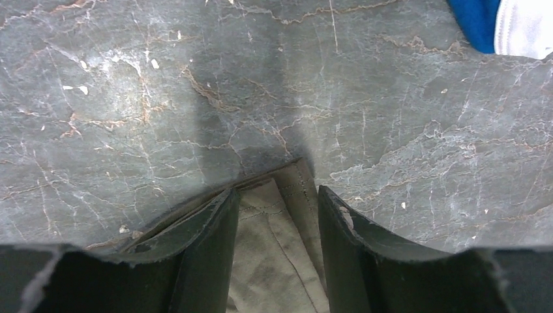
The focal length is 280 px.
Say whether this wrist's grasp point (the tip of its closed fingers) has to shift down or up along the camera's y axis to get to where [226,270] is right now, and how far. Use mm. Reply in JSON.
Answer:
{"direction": "down", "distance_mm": 28}

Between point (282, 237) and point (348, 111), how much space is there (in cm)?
7.9

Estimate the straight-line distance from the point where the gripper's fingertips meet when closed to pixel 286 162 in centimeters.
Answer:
1.7

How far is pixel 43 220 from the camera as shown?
13.9cm

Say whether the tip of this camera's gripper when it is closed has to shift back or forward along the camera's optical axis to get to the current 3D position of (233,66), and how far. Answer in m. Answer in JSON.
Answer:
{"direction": "back", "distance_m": 0.023}

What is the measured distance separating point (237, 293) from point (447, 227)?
155 mm

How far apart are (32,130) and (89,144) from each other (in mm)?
21

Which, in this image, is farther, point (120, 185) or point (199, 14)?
point (120, 185)

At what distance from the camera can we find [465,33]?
139mm

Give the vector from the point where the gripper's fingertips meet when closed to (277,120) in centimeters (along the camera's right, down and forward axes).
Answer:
(0.0, -3.7, -0.8)

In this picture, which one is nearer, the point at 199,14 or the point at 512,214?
the point at 199,14

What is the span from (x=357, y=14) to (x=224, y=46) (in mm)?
62

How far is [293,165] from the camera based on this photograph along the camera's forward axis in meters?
0.153

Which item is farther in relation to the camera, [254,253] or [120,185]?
[254,253]

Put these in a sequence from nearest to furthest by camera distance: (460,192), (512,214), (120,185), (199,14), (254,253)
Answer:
(199,14) < (120,185) < (254,253) < (460,192) < (512,214)

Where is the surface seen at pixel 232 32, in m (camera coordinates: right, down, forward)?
(-0.021, -0.053, 0.120)

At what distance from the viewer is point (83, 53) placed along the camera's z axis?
112 mm

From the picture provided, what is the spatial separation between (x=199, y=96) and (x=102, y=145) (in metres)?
0.051

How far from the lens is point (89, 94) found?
4.68 inches

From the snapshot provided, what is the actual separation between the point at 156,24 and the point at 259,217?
0.104m

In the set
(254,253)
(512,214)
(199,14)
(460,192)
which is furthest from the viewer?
(512,214)

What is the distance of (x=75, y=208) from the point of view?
139 millimetres

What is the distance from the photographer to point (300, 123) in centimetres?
14.4

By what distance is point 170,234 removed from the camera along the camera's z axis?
8.7 cm

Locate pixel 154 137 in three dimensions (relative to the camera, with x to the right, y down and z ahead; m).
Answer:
(-0.060, -0.009, 0.132)

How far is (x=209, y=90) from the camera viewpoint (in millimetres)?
128

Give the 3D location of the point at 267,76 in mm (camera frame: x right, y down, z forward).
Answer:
(-7, -38, 131)
